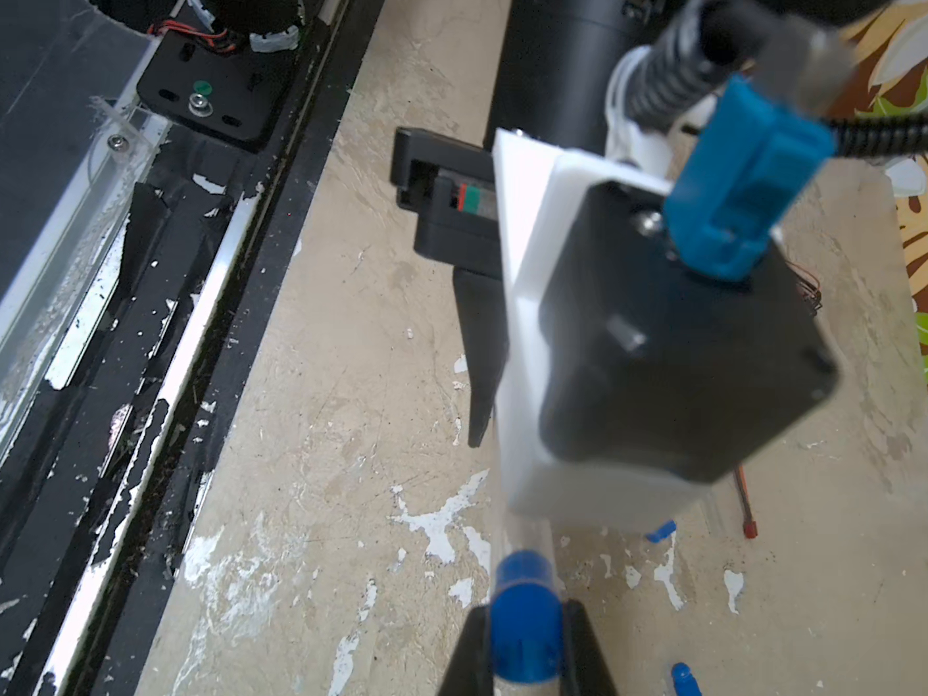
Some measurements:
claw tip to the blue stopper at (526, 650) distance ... 1.2 cm
